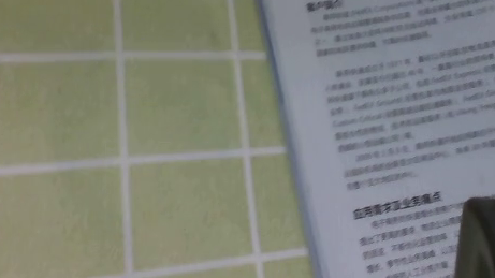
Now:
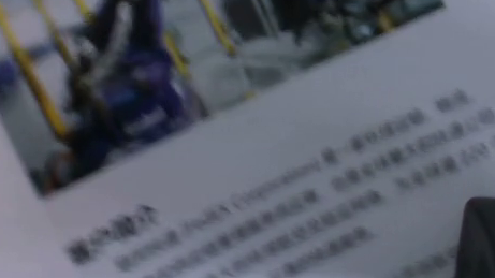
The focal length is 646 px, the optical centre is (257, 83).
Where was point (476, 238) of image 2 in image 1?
on the gripper
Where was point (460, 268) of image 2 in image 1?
on the gripper
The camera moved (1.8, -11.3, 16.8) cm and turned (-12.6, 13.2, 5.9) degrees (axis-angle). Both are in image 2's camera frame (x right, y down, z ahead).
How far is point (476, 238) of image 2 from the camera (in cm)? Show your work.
Match in image 1: it moves with the camera, so can't triangulate
Estimated depth ≈ 10.3 cm
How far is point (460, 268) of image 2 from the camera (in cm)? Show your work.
Match in image 1: it moves with the camera, so can't triangulate
Estimated depth ≈ 11.3 cm
